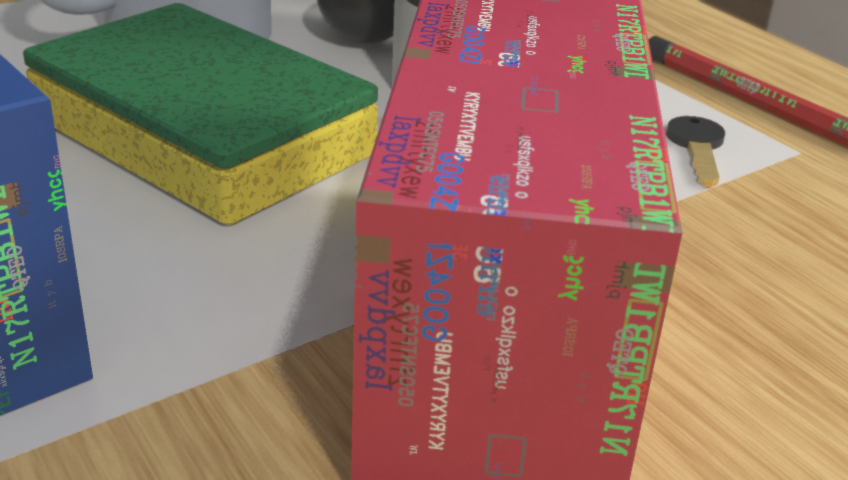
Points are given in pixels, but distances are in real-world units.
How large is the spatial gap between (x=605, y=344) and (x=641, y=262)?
2.0 cm

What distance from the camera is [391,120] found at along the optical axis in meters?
0.22

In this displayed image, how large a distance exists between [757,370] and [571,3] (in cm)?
10.8

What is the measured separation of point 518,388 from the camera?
213mm

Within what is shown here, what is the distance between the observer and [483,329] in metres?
0.21

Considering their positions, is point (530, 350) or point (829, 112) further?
point (829, 112)

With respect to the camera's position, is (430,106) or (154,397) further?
(154,397)

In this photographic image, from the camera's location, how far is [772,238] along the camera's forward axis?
0.33 m

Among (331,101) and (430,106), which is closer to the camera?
(430,106)

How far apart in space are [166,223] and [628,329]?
16.9 centimetres

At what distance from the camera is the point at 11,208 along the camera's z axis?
0.744 ft

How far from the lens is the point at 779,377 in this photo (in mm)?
277

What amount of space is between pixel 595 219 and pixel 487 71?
0.211 ft

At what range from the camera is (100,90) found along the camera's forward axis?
0.34 meters

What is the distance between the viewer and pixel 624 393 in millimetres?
211

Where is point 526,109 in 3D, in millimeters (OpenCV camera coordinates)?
(22, -28, 227)

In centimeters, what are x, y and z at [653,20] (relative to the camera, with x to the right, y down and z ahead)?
(10.4, -10.0, 48.7)

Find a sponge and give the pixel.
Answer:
(206, 108)
